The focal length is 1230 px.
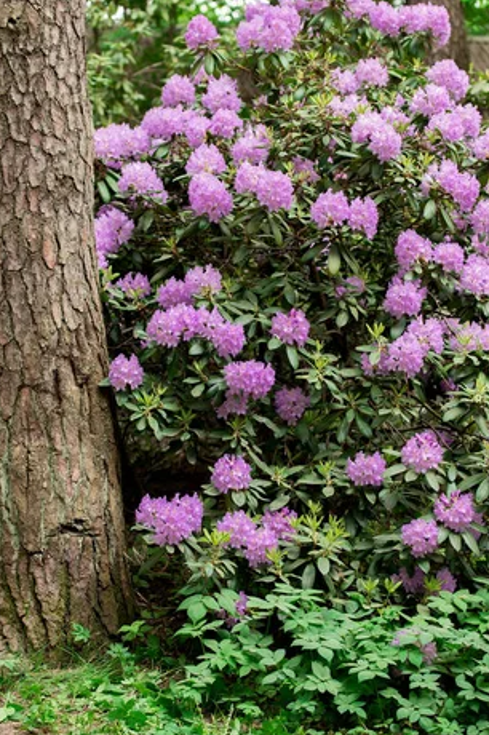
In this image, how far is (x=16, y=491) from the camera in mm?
4294

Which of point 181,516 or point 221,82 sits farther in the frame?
point 221,82

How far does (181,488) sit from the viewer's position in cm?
549

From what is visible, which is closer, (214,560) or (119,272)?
(214,560)

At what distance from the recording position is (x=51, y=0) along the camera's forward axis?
14.4ft

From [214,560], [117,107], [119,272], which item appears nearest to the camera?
[214,560]

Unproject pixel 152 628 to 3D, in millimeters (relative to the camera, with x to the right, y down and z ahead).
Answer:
(-335, 952, 4526)

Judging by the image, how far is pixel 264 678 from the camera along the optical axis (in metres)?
3.94

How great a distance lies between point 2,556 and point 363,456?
4.38ft

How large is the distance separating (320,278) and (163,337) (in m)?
0.74

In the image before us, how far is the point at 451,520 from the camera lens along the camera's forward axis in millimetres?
4304

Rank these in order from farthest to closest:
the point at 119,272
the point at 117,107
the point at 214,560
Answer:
the point at 117,107 > the point at 119,272 > the point at 214,560

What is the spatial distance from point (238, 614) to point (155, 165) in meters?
1.93

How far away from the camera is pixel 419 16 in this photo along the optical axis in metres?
5.54

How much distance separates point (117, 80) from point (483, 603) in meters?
6.50

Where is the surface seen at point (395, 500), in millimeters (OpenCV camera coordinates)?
(544, 481, 4455)

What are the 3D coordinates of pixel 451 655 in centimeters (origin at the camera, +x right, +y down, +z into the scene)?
(67, 93, 403)

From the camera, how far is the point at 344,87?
524 centimetres

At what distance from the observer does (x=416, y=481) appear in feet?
15.0

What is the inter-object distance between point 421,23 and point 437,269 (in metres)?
1.47

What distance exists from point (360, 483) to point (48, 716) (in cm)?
137

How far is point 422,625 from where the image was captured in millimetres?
4046

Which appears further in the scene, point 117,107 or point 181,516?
point 117,107
